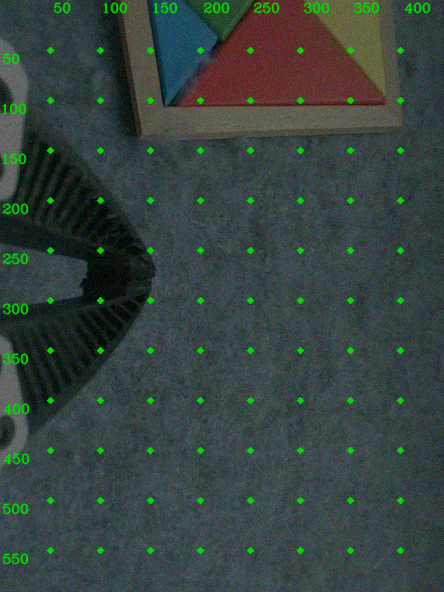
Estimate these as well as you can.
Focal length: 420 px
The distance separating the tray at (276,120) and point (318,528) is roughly 183 millimeters.
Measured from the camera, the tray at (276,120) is 166 millimeters away.
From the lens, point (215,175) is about 167 millimeters away.
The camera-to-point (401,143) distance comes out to 202 millimeters.
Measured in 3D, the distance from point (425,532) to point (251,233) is 189 millimeters.
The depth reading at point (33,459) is 148 millimeters.
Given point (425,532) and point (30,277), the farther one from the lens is point (425,532).
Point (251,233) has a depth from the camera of 174 millimeters.
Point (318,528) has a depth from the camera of 198 millimeters.
